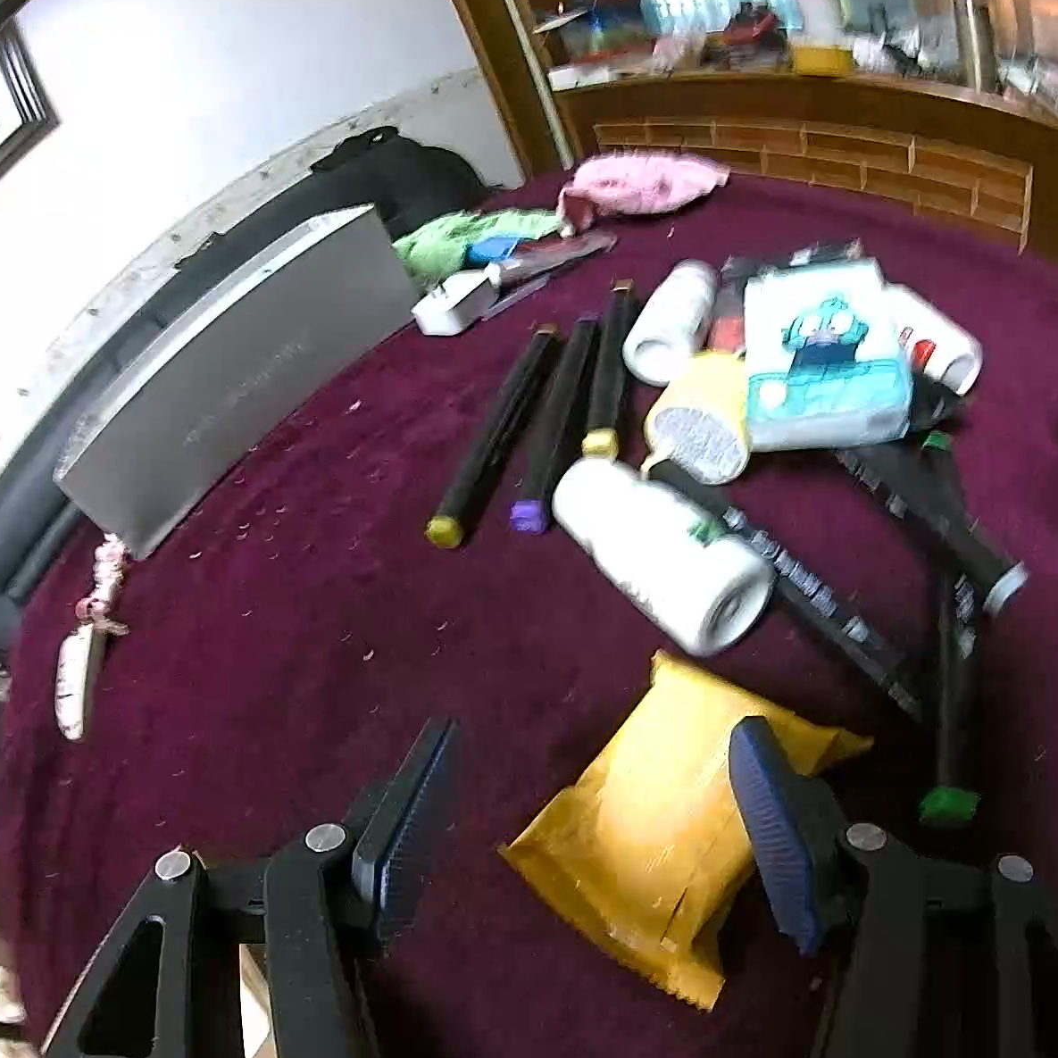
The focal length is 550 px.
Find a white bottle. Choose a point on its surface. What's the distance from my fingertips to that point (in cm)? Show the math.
Where the fingertips would meet: pixel (590, 734), depth ≈ 13.1 cm
White bottle: pixel (665, 555), depth ≈ 15.4 cm
Forward = object depth − fingertip depth = 15.4 − 13.1 = 2.3 cm
Right of the fingertips ≈ 2.1 cm
Down from the fingertips ≈ -4.5 cm
Distance = √(forward² + right² + down²) = √(2.3² + 2.1² + (-4.5)²) = 5.5 cm
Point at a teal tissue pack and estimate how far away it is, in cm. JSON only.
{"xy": [830, 372], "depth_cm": 15.1}
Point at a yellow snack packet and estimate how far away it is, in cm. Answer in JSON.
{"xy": [670, 819], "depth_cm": 12.1}
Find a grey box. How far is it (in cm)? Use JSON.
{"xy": [232, 381], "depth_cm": 28.4}
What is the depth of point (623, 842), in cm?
12.4
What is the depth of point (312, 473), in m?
0.283
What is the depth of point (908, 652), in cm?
14.8
